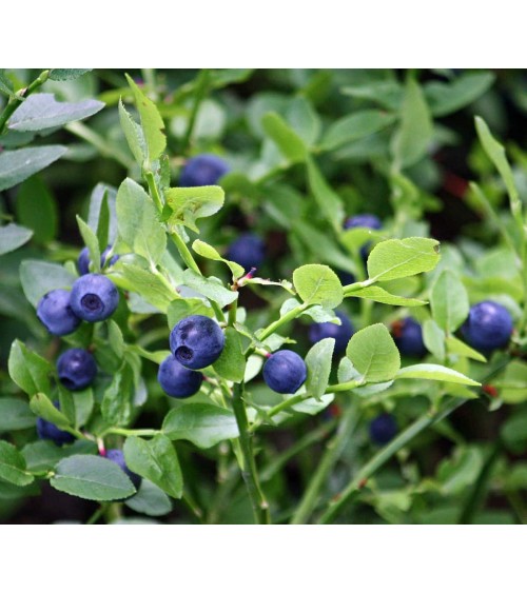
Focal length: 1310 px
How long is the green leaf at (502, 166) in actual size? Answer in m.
0.021
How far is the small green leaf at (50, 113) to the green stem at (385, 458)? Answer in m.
0.090
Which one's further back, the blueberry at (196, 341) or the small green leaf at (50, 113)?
small green leaf
